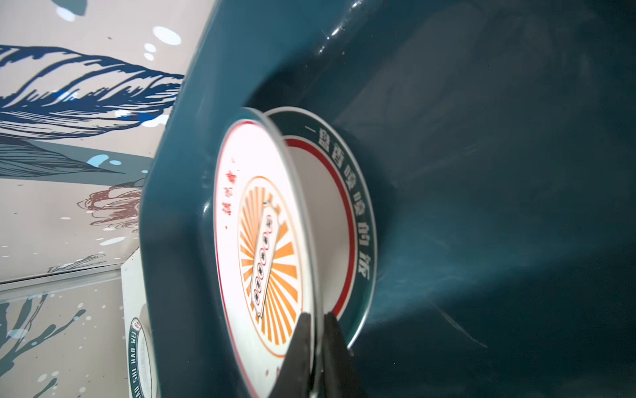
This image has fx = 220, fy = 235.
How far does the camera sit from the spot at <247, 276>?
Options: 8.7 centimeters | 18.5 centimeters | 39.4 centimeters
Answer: 18.5 centimeters
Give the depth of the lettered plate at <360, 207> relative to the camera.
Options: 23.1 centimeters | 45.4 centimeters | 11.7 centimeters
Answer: 11.7 centimeters
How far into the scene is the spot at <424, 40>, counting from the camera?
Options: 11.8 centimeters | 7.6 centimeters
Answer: 11.8 centimeters
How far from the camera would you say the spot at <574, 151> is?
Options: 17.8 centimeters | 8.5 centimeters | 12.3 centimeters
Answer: 8.5 centimeters
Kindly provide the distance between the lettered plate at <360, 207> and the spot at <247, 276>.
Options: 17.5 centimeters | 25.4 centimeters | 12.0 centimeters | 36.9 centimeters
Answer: 12.0 centimeters
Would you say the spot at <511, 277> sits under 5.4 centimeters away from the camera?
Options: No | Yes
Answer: No
